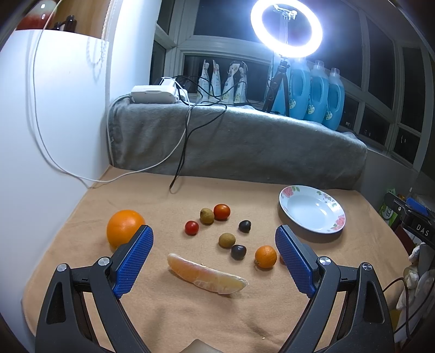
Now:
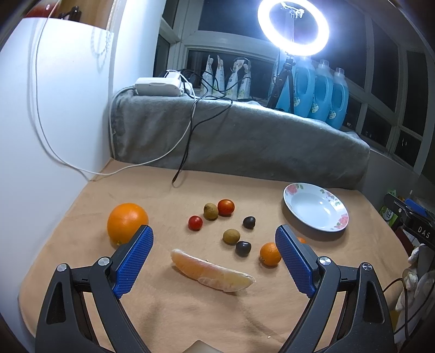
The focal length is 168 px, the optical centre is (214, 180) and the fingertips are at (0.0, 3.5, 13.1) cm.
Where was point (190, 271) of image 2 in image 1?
[186, 275]
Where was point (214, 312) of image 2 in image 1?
[210, 314]
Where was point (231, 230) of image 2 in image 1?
[226, 235]
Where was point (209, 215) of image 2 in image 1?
[205, 220]
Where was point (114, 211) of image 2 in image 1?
[113, 217]
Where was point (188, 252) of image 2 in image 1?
[184, 256]
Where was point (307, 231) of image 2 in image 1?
[303, 233]
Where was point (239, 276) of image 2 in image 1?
[232, 278]
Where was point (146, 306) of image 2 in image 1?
[144, 307]
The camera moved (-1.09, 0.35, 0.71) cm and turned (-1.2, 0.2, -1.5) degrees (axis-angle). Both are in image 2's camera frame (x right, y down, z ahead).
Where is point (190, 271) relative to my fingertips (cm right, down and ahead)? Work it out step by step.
Match in image 1: (186, 275)
Lens distortion: too large to triangulate
Estimated depth ≈ 19.2 cm
Right of the camera ≈ -3.0 cm
Down from the camera ≈ 11.8 cm
Offset = (right, down, depth) - fingertips = (-3.0, 11.8, 19.2) - (0.0, 3.5, 13.1) = (-3.0, 8.3, 6.1) cm
If I closed now, would that point be between the fingertips? no
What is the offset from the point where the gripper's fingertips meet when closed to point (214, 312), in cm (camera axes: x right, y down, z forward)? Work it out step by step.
Match in image 1: (210, 314)
Lens distortion: too large to triangulate
Estimated depth ≈ 15.7 cm
Right of the camera ≈ 0.1 cm
Down from the camera ≈ 16.2 cm
Offset = (right, down, depth) - fingertips = (0.1, 16.2, 15.7) - (0.0, 3.5, 13.1) = (0.1, 12.7, 2.6) cm
If I closed now, would that point be between the fingertips? no
